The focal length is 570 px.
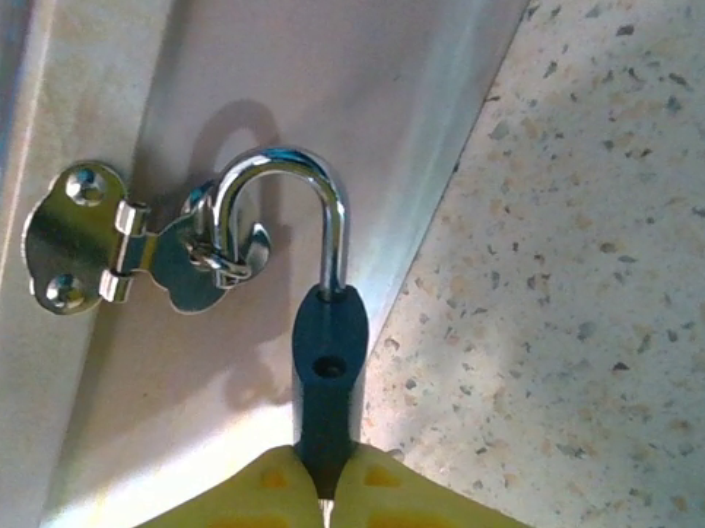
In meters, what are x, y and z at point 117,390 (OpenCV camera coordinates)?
(-0.040, 0.021, 0.094)

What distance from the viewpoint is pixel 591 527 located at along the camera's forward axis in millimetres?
100

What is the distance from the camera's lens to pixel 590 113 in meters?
0.105

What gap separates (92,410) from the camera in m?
0.093

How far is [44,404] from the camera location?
8.5 centimetres

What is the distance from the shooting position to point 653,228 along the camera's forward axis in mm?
96

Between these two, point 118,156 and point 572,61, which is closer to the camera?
point 118,156

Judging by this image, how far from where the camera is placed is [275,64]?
0.276 feet

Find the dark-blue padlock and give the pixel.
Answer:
[330, 347]

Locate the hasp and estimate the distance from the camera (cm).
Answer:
[85,238], 7.5 cm

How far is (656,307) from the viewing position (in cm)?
9.5

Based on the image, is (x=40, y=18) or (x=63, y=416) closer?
(x=40, y=18)

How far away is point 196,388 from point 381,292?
4.8 centimetres

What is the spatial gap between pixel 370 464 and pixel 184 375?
39 mm

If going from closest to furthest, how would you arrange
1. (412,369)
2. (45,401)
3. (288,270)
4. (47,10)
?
(47,10)
(45,401)
(288,270)
(412,369)

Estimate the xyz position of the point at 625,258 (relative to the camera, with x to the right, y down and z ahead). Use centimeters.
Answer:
(4.6, -0.1, 9.9)

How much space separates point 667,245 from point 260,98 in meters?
0.069

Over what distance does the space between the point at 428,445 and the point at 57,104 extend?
99mm

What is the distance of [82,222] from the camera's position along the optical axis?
74 millimetres
